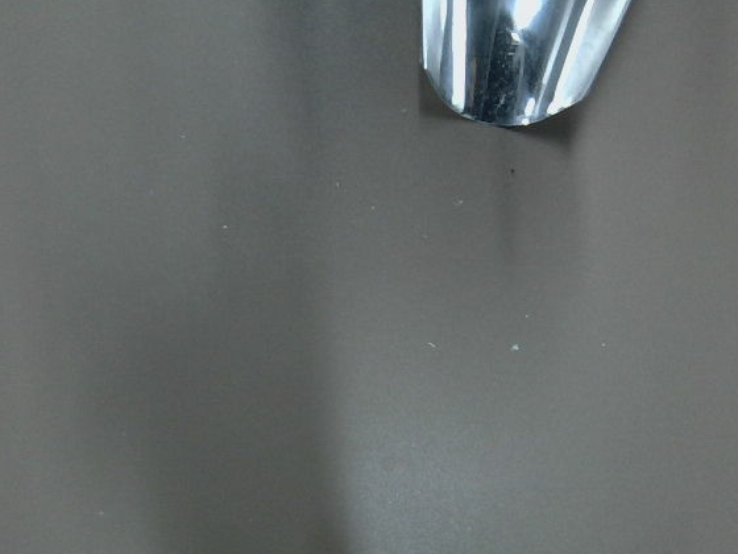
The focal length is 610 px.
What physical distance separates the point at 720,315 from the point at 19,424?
328 mm

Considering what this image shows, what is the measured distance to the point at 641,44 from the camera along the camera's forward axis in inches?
10.56

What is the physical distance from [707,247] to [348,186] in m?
0.17

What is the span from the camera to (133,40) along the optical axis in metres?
0.27

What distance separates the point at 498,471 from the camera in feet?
0.93

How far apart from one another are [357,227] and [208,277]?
0.07m

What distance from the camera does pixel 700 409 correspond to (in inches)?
10.98

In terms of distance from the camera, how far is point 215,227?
279 millimetres

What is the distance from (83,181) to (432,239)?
0.16 metres

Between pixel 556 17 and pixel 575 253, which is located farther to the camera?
pixel 575 253

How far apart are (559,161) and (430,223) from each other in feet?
0.21

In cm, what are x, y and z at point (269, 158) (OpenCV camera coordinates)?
(-4.5, -5.3, 27.6)

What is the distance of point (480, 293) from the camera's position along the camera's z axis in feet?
0.91

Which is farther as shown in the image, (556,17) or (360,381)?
(360,381)

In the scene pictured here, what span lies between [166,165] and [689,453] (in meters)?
0.28

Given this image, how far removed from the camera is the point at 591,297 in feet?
0.91

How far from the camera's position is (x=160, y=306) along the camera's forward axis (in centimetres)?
28.2

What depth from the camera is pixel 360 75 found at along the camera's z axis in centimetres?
27.2

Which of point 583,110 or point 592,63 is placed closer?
point 592,63

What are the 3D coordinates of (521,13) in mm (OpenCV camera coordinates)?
(63, -109, 250)

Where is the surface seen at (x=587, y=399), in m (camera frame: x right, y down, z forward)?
(0.101, 0.056, 0.280)
